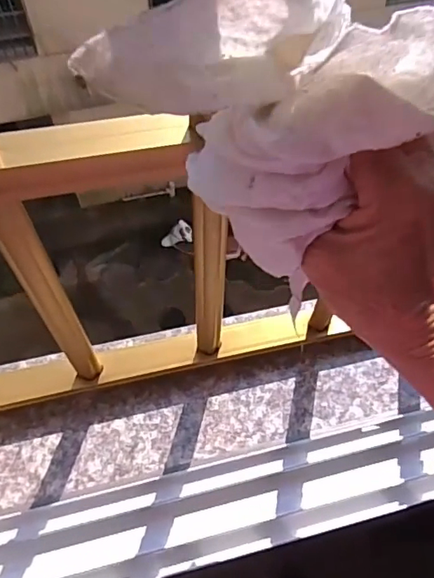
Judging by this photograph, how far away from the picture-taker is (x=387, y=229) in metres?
0.209

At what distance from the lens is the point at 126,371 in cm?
53.1

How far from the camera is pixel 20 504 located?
1.598 feet

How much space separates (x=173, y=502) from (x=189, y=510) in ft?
0.054

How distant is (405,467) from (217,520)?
185mm

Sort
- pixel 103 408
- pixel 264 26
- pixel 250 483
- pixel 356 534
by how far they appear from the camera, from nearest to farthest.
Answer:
1. pixel 264 26
2. pixel 250 483
3. pixel 103 408
4. pixel 356 534

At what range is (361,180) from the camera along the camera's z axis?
0.690ft

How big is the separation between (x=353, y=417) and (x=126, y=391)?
241mm

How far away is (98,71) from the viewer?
152mm

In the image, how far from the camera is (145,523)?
1.550 ft

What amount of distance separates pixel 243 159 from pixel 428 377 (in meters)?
0.131

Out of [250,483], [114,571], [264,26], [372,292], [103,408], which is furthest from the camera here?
[103,408]

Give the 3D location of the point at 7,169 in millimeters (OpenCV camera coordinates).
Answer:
(-109, -62, 268)

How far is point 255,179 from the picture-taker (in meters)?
0.205

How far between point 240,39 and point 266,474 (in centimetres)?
40.8

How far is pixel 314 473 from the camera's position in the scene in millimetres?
487

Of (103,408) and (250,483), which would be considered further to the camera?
(103,408)

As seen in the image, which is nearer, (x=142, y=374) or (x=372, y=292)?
(x=372, y=292)

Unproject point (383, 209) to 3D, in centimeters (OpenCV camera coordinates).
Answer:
(6.9, -3.3, 20.8)

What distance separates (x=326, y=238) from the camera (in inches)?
8.86

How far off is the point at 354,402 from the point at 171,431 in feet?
0.635

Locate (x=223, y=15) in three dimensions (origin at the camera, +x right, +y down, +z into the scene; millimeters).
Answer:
(2, -95, 174)

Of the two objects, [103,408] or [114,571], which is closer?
[114,571]
